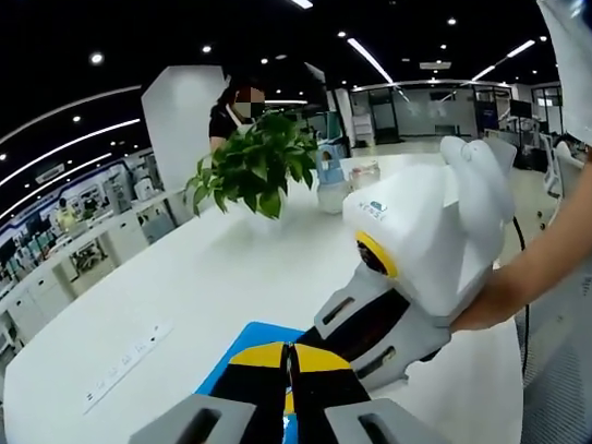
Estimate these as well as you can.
Prompt: How far away does the surface at column 164, row 274 sit from the point where this was shot, in millimeters?
Response: Approximately 590 mm.

Prompt: Estimate depth: the surface at column 370, row 208. Answer in millimeters.
Response: Depth: 97 mm.

Prompt: Straight-line distance, the surface at column 397, row 354 to the surface at column 370, row 208, in millimeters?
Response: That's roughly 85 mm.

Prompt: What's the distance between the surface at column 182, row 103 and the surface at column 164, row 274, in millimeters?
Response: roughly 2652 mm

Prompt: Looking at this photo, what's the depth of the surface at column 116, row 160, in millimeters?
Response: The camera is 3824 mm from the surface at column 116, row 160.

Prompt: Find the depth of the surface at column 326, row 255. Answer in millimeters.
Response: 503 mm from the camera.

Prompt: The surface at column 397, row 354 is less than 300 mm from camera, true?
Response: Yep

